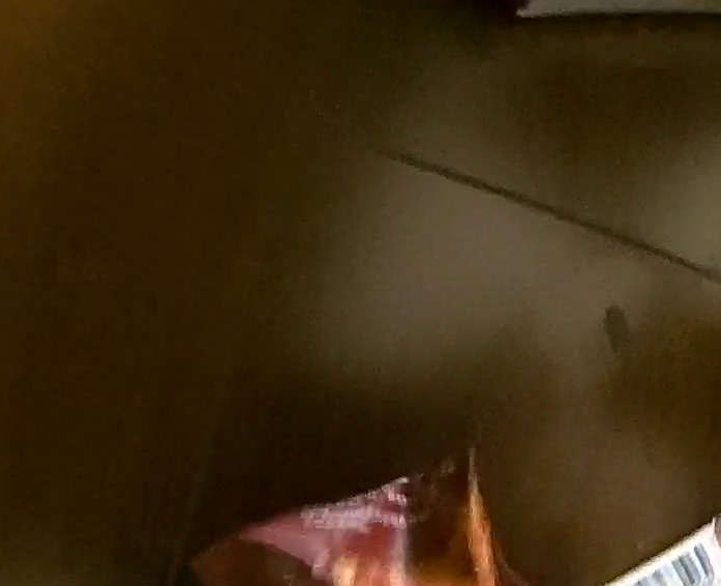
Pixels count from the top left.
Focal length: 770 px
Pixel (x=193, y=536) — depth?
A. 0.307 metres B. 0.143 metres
B. 0.143 metres
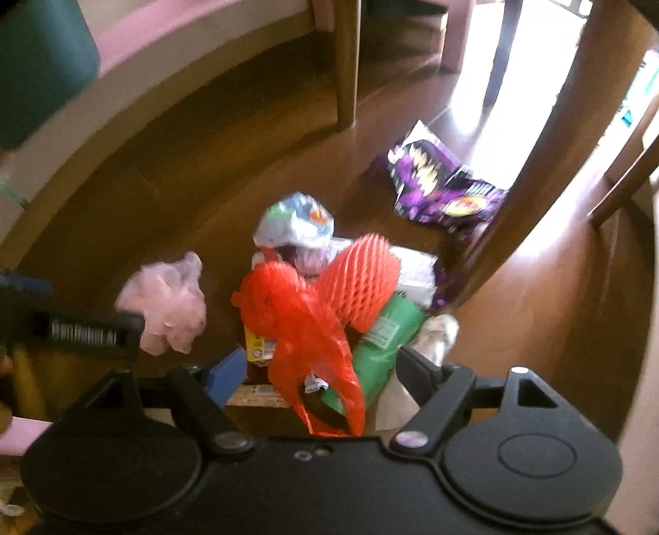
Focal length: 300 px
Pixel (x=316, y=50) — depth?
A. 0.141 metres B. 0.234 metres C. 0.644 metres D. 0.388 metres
C. 0.644 metres
